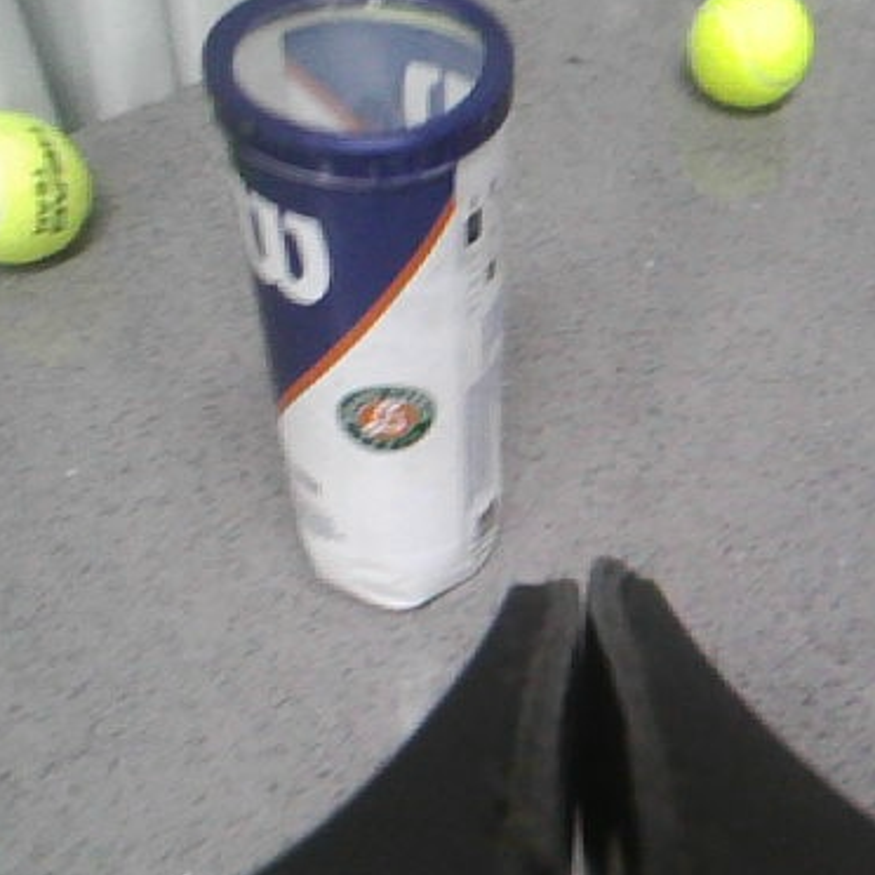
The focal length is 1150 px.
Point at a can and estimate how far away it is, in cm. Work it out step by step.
Pixel: (356, 88)
Endpoints: (255, 291), (502, 291)
Size in pixels = 502 - 255 = 247 px
Physical size ≈ 6.7 cm
Depth = focal length · physical size / size in pixels = 1150 · 6.7 / 247 = 31.2 cm
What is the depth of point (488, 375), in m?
0.35
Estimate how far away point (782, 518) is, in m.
0.46
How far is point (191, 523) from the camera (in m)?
0.44
